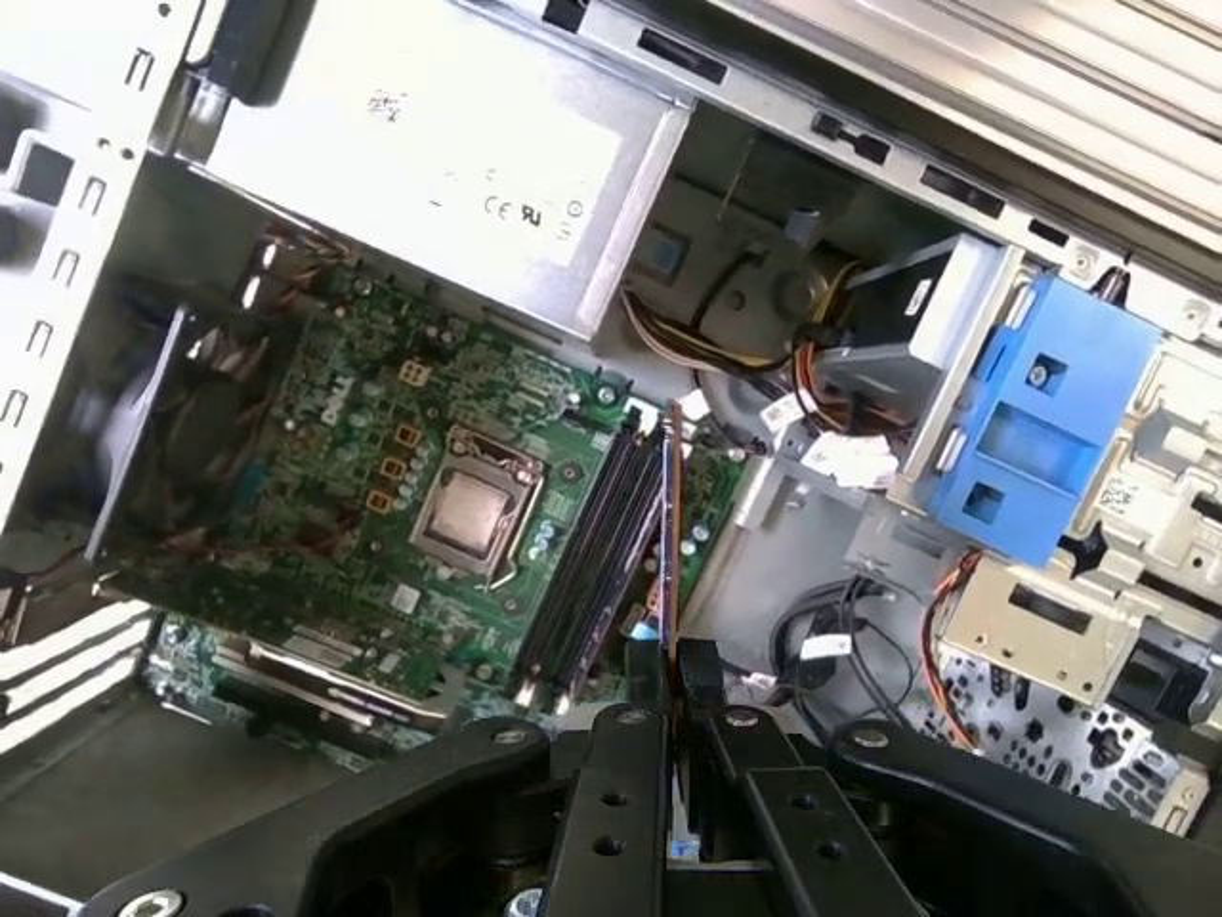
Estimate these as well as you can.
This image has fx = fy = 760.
Tell me the actual length of the blue caddy. Tell me briefly.
My estimate is 81mm.
check: width of the blue caddy < 110mm?
yes
Figure out whether the blue caddy or the CPU is nearer the camera. Tell me briefly.
The blue caddy is in front.
